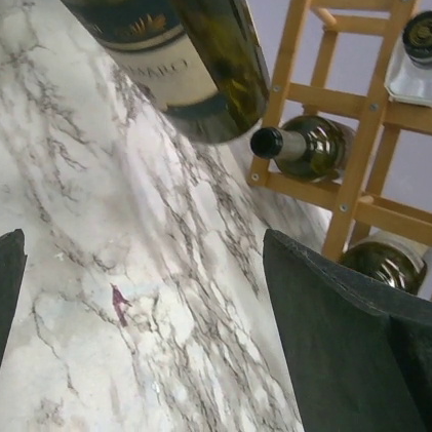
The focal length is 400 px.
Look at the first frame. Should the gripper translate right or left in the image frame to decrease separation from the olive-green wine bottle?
right
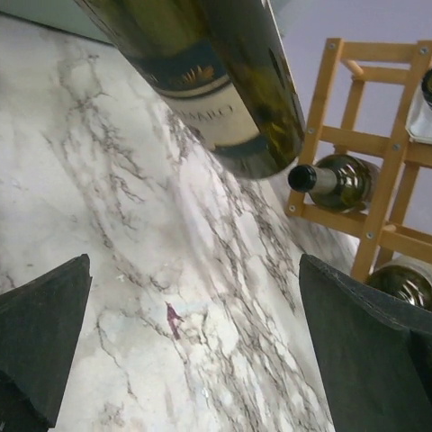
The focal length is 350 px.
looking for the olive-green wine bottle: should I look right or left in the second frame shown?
right
